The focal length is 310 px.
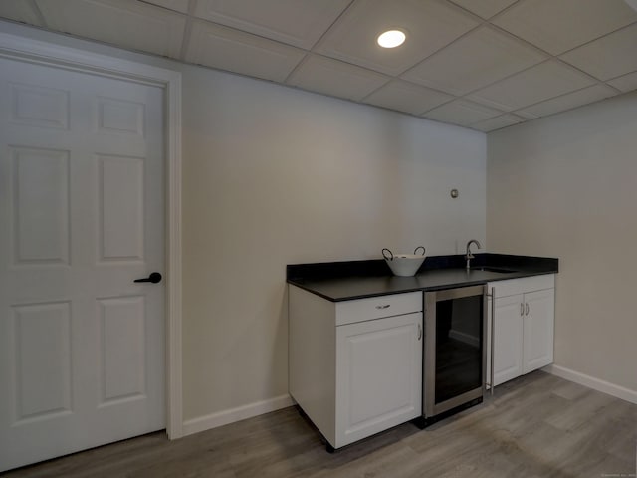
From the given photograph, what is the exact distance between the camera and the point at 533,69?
6.65 feet

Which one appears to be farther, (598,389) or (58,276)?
(598,389)

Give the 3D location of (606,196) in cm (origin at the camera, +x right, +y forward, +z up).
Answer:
(228, 246, 33)

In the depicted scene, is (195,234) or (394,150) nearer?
(195,234)

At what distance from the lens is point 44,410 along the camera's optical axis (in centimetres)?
171

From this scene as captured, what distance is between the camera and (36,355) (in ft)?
5.54

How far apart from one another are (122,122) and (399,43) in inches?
65.8

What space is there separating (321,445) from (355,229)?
1.50 metres

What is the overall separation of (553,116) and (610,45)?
3.63 ft

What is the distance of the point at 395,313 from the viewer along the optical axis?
1.89 metres

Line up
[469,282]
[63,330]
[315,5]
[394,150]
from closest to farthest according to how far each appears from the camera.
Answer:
[315,5], [63,330], [469,282], [394,150]

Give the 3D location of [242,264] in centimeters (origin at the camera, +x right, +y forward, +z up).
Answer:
(-52, 210, -17)

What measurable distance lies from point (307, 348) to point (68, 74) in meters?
2.09

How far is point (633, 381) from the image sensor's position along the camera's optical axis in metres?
2.32

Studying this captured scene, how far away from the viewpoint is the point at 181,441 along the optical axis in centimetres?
188

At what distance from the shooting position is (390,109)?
8.82 ft

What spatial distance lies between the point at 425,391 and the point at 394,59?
2.09 metres

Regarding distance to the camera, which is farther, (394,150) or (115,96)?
(394,150)

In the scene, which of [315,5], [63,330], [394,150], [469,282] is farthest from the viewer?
[394,150]

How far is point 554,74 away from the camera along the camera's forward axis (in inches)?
82.0

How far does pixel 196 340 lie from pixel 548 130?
3.39 m

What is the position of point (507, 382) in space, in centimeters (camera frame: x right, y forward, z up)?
(158, 260, -120)

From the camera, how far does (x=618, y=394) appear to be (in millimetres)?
2371
